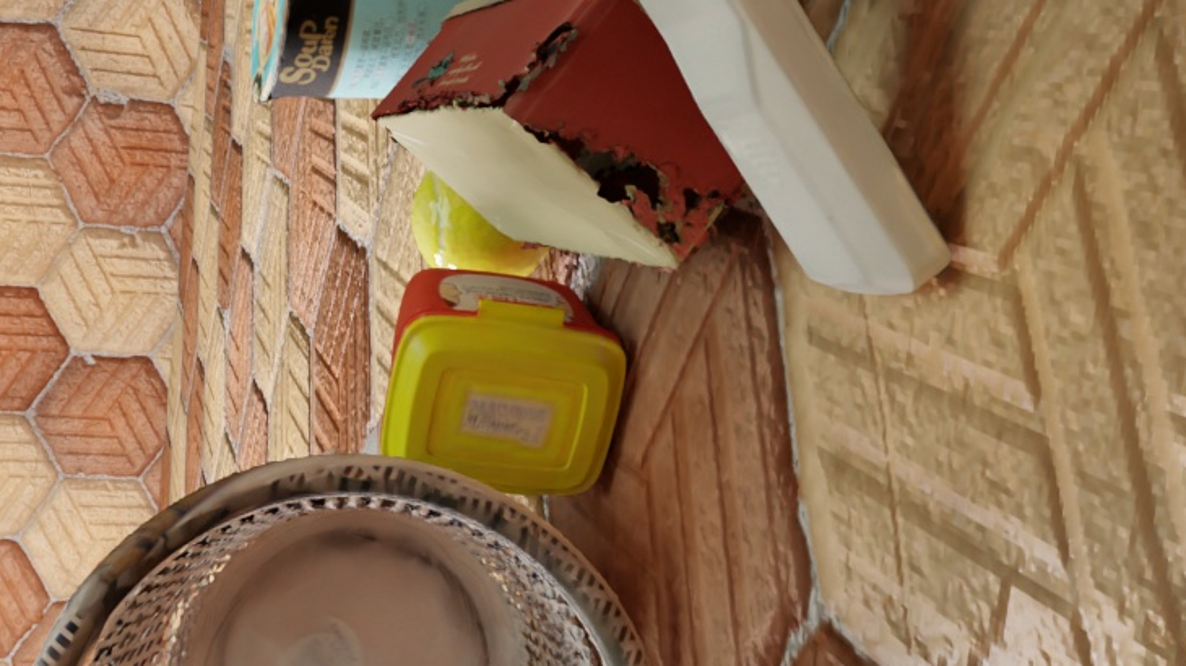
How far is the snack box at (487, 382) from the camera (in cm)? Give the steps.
Opposite edges: (392, 365), (622, 402)
Actual size ≈ 9.5 cm
Size in the image = √((622 − 392)² + (402 − 365)²) = 233 px
Focal length ≈ 1490 px
Distance from the camera = focal length × actual size / size in the image = 1490 × 9.5 / 233 = 60.8 cm
